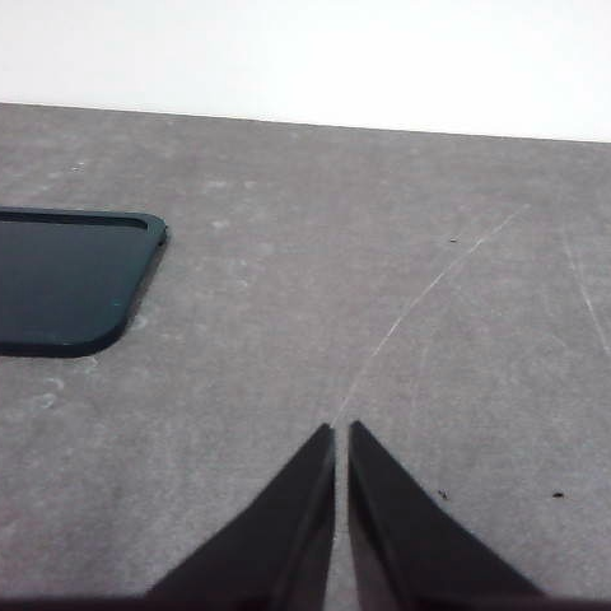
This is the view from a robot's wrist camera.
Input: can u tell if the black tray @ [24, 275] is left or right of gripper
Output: Left
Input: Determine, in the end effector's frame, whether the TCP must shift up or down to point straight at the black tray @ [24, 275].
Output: Down
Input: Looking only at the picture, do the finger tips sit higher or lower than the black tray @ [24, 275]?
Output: Lower
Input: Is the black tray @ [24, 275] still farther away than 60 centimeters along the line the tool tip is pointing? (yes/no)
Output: No
